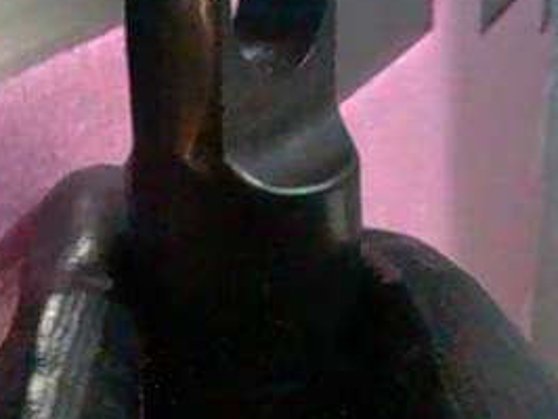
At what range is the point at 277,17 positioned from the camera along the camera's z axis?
7.1cm

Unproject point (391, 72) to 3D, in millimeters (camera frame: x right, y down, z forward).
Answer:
(27, -34, 215)

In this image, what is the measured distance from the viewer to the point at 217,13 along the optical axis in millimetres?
64

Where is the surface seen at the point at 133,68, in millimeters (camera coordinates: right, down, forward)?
(-12, -11, 66)

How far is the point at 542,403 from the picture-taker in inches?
2.52

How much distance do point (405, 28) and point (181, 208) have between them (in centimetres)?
16.4

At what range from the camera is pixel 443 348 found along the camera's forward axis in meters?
0.069

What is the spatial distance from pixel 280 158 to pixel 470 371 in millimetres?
22

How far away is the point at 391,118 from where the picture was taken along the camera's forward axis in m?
0.219

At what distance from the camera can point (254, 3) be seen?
71 millimetres

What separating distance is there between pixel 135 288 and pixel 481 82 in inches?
8.60

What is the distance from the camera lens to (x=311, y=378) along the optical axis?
78 millimetres

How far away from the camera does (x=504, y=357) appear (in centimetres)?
6.8

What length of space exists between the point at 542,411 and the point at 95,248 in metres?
0.040

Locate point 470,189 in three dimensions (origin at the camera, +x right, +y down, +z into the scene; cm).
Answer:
(6.1, -0.6, 28.3)

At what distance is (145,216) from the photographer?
0.071 metres
